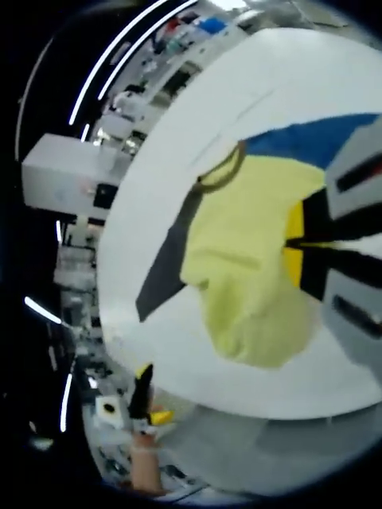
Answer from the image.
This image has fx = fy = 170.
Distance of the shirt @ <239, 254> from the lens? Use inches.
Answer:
9 inches
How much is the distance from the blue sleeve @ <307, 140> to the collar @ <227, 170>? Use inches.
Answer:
6 inches
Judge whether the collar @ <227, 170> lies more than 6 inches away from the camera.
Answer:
Yes
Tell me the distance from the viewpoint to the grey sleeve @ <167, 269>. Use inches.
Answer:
15 inches
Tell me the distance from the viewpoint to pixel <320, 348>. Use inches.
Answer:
5 inches
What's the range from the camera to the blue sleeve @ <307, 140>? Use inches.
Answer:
7 inches
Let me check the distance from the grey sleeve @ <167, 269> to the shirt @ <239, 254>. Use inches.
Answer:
8 inches
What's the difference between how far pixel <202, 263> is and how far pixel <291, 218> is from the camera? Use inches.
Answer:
7 inches
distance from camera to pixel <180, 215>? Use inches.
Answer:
15 inches
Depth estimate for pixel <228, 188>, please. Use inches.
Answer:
11 inches
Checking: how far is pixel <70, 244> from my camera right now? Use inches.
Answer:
165 inches
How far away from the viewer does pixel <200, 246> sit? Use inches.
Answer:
12 inches
